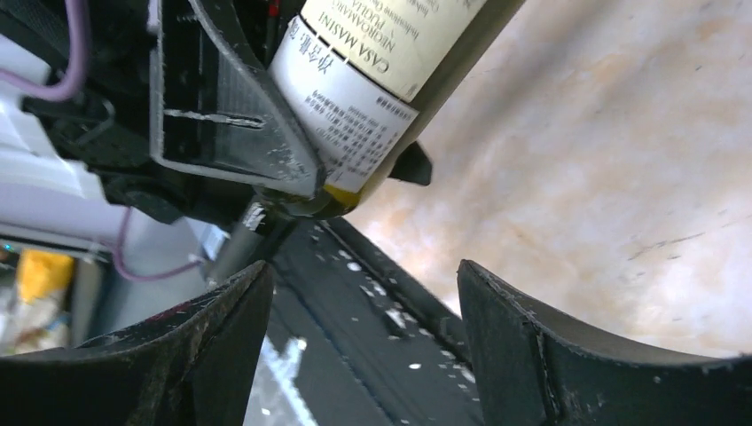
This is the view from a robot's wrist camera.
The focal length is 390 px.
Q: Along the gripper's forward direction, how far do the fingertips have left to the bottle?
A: approx. 52 mm
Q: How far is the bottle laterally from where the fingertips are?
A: right 4 mm
